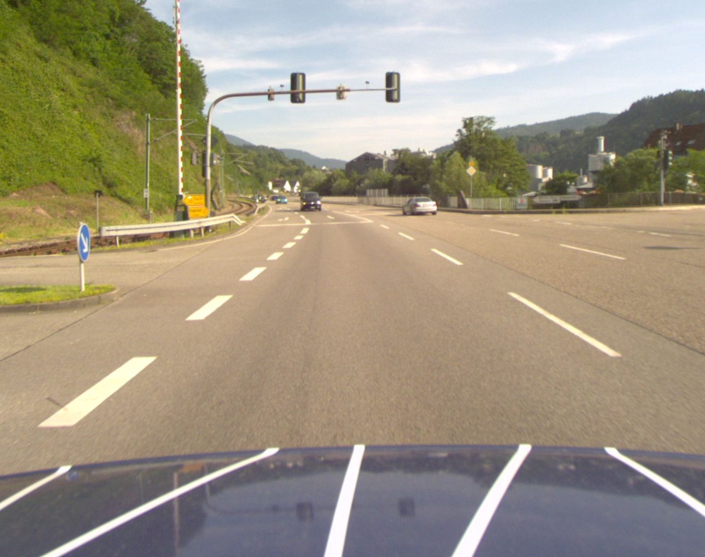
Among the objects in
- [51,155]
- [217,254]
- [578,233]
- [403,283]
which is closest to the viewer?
[403,283]

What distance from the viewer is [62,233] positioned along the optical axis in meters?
25.6

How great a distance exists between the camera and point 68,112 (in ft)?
125

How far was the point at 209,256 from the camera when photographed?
48.0ft

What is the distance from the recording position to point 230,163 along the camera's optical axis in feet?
209

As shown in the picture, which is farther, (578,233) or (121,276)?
(578,233)

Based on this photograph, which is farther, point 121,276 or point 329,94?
point 329,94

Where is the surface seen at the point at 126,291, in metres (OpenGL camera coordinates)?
(-4.05, -0.20, -9.04)

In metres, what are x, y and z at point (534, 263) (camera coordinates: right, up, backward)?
(4.00, 0.35, -10.73)

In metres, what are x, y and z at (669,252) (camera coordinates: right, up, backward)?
(7.69, 0.64, -11.77)

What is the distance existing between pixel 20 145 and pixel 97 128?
10.7m

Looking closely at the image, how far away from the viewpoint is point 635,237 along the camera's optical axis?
15107 millimetres

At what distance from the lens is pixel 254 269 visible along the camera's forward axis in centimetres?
1162

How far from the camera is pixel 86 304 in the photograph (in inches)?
304

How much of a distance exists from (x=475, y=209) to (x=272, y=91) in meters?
18.8

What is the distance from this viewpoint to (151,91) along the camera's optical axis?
2271 inches

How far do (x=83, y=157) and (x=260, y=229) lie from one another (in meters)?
19.1

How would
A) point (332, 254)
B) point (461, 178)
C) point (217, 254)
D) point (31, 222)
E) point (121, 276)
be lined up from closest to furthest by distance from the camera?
point (121, 276) < point (332, 254) < point (217, 254) < point (31, 222) < point (461, 178)

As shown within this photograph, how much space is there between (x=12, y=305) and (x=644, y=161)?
76.6 metres

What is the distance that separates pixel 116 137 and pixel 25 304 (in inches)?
1602

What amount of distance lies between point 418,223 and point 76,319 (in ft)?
63.9

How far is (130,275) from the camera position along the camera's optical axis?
1153cm

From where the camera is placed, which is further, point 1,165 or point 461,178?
point 461,178
